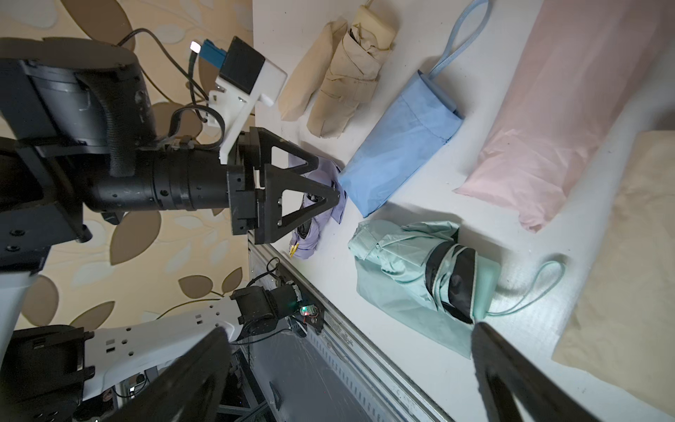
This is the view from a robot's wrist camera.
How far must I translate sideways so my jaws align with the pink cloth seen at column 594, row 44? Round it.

Close to 15 centimeters right.

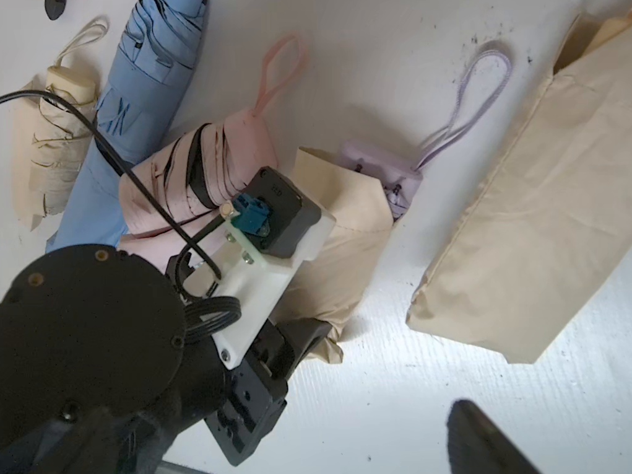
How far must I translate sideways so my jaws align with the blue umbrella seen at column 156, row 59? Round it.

Close to 10 centimeters left.

